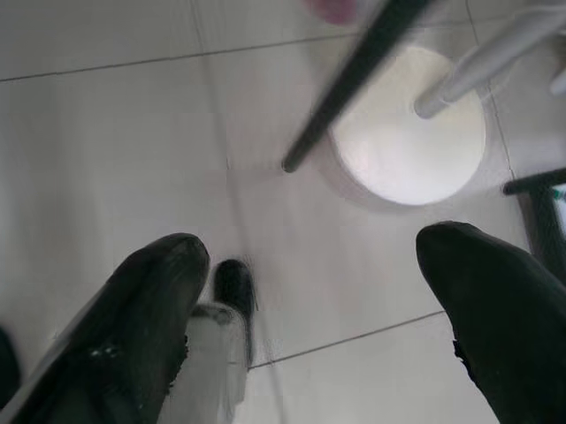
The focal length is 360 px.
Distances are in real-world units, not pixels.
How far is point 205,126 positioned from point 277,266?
292 millimetres

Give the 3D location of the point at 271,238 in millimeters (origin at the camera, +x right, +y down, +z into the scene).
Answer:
(-17, 61, 662)

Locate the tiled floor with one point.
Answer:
[115, 133]

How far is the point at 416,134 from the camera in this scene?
2.267ft

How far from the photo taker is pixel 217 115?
2.238 ft

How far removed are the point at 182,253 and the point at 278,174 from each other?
601 millimetres

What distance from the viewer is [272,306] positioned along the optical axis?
0.65 m

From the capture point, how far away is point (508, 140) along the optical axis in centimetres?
78.7

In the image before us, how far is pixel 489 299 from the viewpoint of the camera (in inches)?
2.81

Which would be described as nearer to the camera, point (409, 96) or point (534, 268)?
point (534, 268)

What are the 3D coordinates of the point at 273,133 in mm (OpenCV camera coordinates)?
(-15, -136, 690)

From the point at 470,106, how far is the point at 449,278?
0.76 meters

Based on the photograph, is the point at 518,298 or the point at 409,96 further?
the point at 409,96

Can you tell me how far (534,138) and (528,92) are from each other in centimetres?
11.4

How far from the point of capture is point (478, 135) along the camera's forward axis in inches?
28.06

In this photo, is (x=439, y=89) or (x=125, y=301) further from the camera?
(x=439, y=89)

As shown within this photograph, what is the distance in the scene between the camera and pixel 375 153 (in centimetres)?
67.4

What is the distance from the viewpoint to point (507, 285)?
6.8 centimetres
